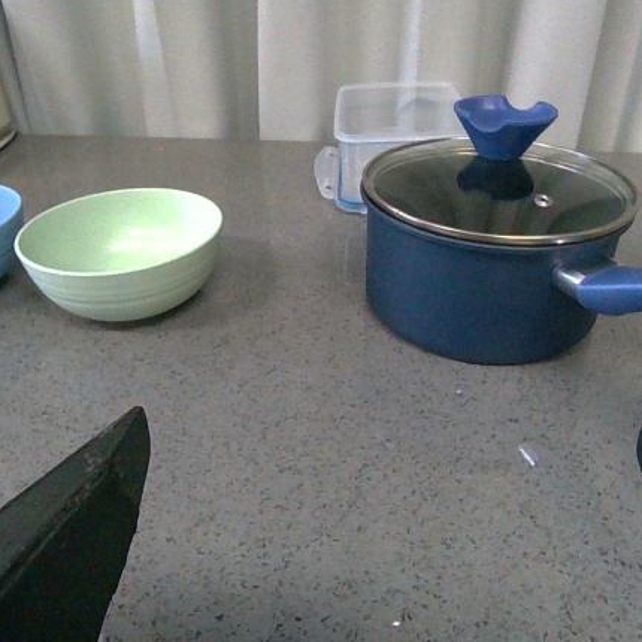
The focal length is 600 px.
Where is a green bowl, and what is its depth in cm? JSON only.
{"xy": [121, 254], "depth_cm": 46.2}
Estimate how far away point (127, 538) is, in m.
0.091
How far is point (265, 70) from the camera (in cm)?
71.1
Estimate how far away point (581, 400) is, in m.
0.336
